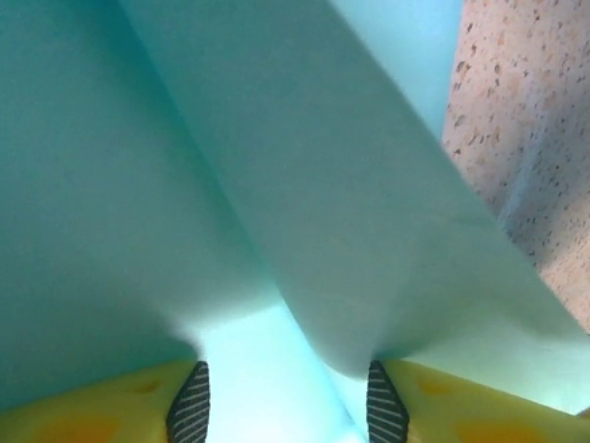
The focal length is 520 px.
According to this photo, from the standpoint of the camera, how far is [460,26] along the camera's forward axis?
0.10 metres

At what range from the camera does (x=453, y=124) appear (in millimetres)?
115

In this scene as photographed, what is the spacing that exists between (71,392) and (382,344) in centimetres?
6.0

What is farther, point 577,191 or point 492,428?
point 577,191

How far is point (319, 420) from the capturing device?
0.426ft

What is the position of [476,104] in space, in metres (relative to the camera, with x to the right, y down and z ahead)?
(0.041, -0.027, 0.118)

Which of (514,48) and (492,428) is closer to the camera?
(492,428)

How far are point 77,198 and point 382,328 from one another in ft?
0.22

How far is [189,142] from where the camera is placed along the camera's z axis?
0.234ft

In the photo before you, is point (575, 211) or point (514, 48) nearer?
point (514, 48)

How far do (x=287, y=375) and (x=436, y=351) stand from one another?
3.1 cm

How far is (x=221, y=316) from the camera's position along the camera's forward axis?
91 millimetres

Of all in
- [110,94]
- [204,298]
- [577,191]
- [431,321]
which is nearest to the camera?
[110,94]

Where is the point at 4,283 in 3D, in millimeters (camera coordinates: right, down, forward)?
(-35, 8, 63)

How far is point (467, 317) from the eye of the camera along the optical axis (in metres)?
0.11

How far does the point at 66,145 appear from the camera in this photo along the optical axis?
0.06 metres

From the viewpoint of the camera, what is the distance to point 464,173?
127 mm

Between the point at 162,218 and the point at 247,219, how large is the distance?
0.02 m

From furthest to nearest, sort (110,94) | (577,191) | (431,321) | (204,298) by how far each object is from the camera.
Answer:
(577,191) → (431,321) → (204,298) → (110,94)

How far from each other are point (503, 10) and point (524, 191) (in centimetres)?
6.5

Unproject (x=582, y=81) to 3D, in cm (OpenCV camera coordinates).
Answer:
(8.4, -4.1, 15.2)

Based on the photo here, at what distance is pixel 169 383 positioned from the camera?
78 mm

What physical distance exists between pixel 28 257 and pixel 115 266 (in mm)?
12
